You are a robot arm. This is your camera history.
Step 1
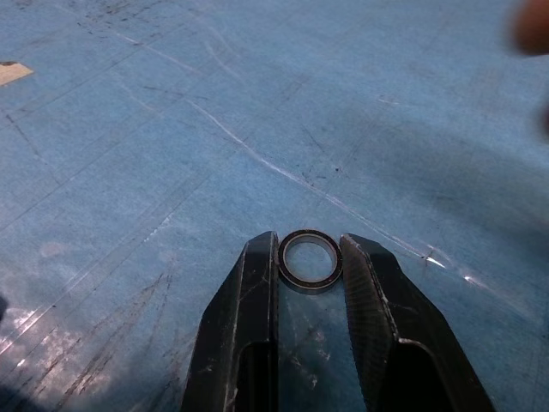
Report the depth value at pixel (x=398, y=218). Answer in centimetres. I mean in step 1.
12.0
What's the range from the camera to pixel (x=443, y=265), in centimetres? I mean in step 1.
11.0
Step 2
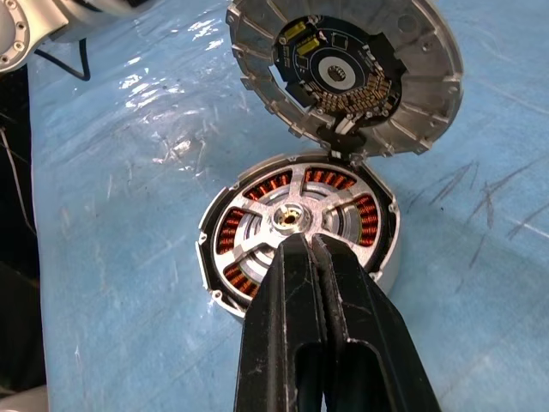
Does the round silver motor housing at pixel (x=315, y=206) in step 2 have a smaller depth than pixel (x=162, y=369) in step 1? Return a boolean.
False
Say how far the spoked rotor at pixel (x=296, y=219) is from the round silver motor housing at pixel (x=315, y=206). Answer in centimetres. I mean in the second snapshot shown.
1.0
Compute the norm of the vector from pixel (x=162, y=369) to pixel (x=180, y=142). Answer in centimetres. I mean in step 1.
8.3
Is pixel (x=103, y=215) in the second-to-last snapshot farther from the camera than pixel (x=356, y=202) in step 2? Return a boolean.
False
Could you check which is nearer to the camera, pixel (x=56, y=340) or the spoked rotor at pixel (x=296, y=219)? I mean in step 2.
spoked rotor at pixel (x=296, y=219)
